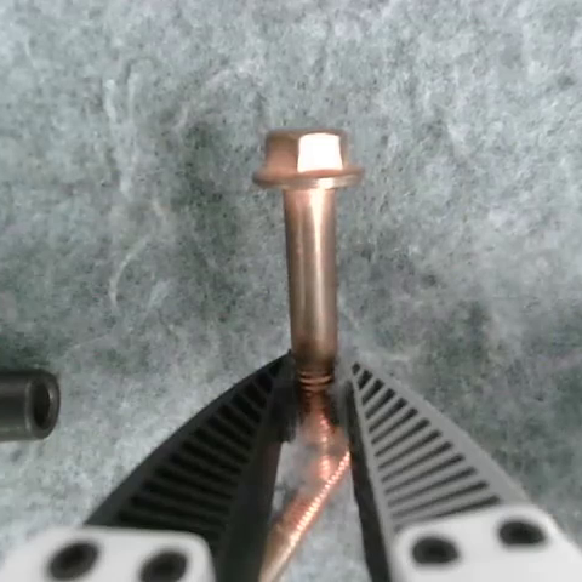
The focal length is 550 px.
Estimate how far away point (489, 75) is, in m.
0.143
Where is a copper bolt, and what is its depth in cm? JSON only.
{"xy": [312, 260], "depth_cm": 10.4}
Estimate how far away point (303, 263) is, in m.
0.104
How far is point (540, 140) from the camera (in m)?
0.146
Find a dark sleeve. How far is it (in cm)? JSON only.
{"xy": [1, 404], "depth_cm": 13.3}
